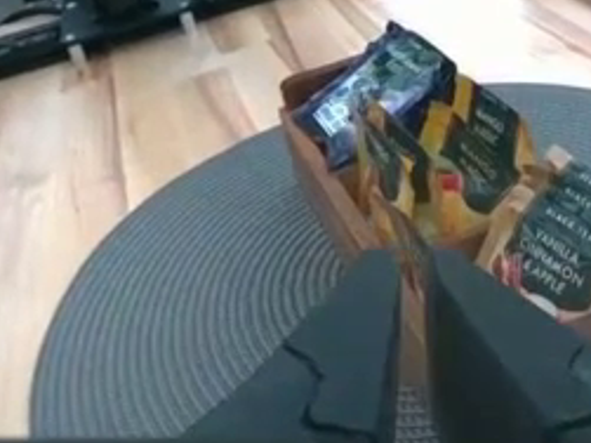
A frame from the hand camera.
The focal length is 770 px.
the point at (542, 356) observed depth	7.2 cm
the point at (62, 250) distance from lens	45.3 cm
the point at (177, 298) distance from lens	39.0 cm
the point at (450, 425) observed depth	9.7 cm
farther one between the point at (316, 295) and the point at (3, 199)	The point at (3, 199)
